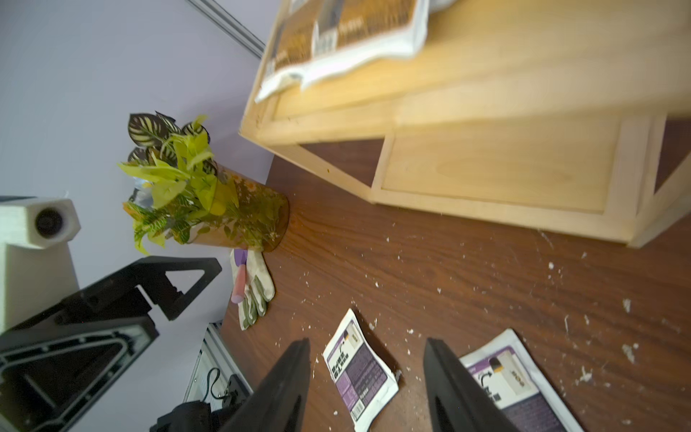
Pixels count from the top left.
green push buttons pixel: green push buttons not visible
deeper object, the spot at (448, 294) vs the glove located at (254, 291): the glove located at (254, 291)
the spot at (169, 224)–the spot at (626, 218) distance: 56.6cm
the potted plant located at (194, 198) depth (from camera): 42.2cm
measured depth of the spot at (476, 95): 11.3cm
